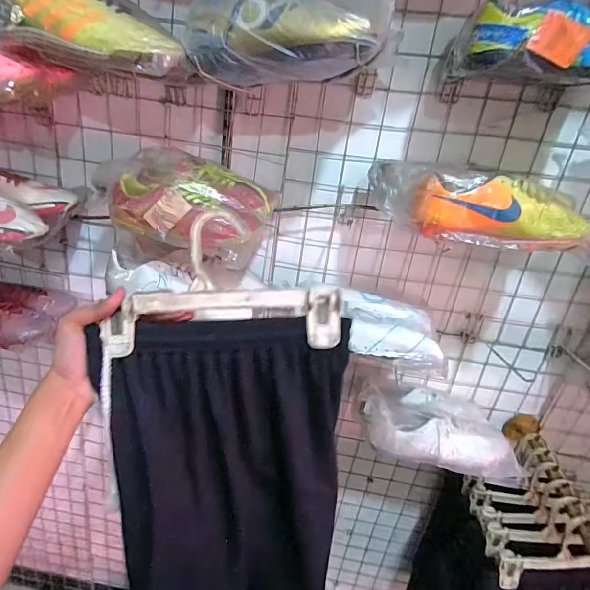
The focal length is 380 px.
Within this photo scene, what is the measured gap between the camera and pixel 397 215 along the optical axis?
1.821ft

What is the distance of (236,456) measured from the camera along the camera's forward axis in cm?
40.8

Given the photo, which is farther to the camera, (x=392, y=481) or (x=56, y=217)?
(x=392, y=481)

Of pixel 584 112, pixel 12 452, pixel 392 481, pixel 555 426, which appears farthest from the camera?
pixel 392 481

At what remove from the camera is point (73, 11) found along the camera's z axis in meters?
0.421

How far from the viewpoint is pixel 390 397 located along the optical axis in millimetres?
735

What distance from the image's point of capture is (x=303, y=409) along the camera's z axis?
0.403 m

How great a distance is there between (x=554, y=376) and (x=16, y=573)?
1.580 metres

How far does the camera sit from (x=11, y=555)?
293mm

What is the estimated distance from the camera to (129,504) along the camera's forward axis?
371mm

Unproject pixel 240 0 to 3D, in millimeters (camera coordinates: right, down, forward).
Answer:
(-64, -342, 425)

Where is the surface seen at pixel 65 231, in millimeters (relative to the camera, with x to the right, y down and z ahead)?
(-476, -131, 731)

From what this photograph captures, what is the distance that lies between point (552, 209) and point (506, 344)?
33.1 centimetres

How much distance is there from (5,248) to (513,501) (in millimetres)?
1012

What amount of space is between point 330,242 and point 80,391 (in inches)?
19.44

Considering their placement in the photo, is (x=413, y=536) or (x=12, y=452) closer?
(x=12, y=452)

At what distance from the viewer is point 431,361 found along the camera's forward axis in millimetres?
592

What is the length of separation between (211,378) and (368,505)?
2.582ft

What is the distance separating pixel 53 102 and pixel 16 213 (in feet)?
0.715

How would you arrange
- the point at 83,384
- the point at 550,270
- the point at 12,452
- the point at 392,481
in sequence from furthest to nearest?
the point at 392,481
the point at 550,270
the point at 83,384
the point at 12,452

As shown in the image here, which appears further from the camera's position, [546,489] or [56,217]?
[546,489]

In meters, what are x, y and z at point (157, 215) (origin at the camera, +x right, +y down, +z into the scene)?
(-0.198, -0.114, 0.517)

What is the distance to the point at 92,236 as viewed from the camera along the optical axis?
28.95 inches
